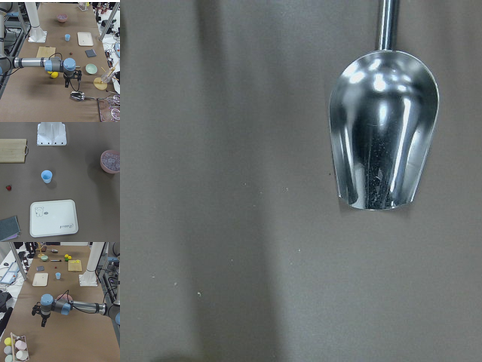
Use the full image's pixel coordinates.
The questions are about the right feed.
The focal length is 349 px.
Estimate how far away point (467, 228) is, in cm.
34.1
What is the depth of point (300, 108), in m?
0.353
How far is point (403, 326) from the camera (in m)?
0.345
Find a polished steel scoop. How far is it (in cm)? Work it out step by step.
Position in the image: (384, 139)
Endpoints: (329, 105), (438, 105)
Apparent size = 438 - 329 = 109 px
Real size ≈ 9.5 cm
Depth = focal length * real size / apparent size = 349 * 9.5 / 109 = 30.4 cm
